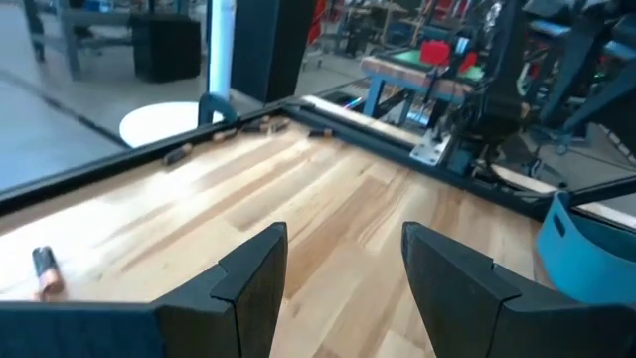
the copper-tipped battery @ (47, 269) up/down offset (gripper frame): down: 0.101 m
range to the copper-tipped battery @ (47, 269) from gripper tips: 0.281 m
